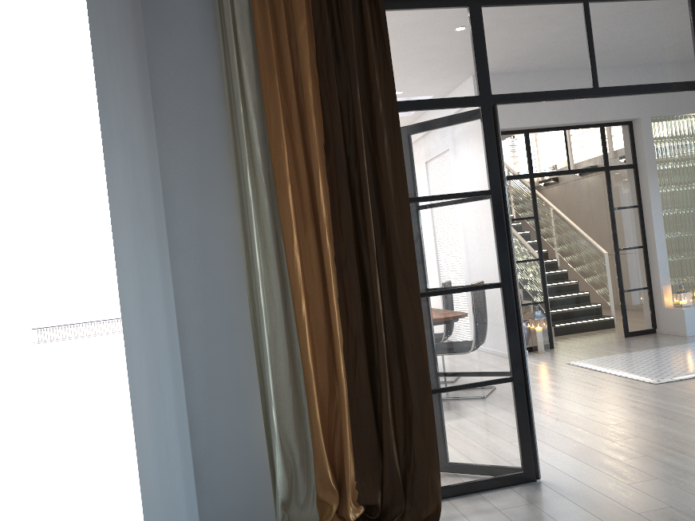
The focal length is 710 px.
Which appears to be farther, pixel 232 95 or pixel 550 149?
pixel 550 149

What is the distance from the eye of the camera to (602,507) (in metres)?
3.39

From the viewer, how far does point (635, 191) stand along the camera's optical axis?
8864 mm

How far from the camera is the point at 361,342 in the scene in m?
3.39

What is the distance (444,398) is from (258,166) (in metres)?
1.58

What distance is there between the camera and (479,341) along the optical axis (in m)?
3.85

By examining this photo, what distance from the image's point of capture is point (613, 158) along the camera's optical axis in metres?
8.82

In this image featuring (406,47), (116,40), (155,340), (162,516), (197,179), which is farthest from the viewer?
(406,47)

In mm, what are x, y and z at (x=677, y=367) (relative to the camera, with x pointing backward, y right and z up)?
(-6429, 3034, -982)

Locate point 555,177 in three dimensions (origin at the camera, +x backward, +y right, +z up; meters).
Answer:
(-13.81, 4.10, 1.63)

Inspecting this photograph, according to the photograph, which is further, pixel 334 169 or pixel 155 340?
pixel 334 169

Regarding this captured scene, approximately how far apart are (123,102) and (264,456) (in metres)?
1.97

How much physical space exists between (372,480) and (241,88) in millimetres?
1975

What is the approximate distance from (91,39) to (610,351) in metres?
7.40

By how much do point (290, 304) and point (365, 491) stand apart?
0.95 metres

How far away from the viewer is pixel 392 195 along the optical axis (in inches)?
134

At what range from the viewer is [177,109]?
11.1ft

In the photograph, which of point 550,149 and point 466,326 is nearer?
point 466,326

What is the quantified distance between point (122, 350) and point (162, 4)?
1384cm

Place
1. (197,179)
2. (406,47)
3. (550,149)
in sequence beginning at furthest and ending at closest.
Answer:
(550,149) > (406,47) > (197,179)

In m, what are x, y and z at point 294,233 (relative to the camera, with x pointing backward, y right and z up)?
(-3.35, -0.25, 0.13)

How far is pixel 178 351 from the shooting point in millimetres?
3195

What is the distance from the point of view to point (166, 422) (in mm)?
2246
